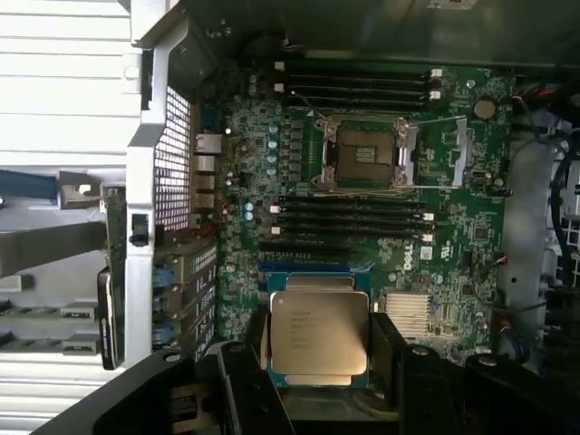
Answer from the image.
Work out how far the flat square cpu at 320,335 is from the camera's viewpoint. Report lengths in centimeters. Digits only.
13.5
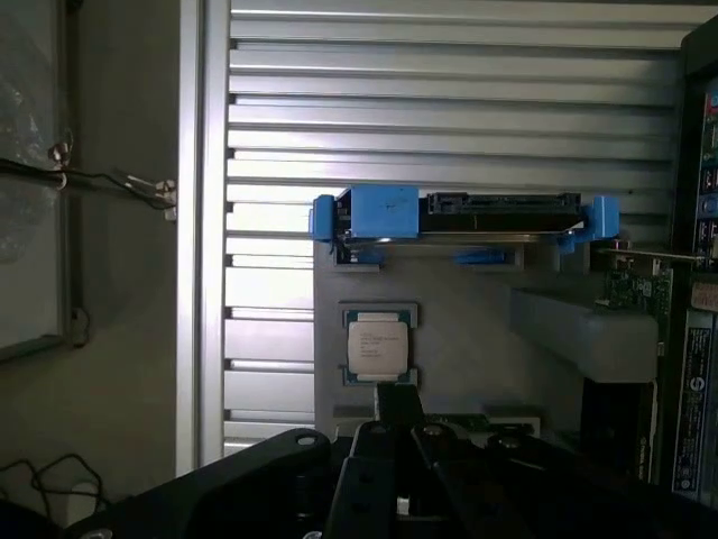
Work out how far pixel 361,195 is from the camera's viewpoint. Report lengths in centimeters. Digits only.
16.9
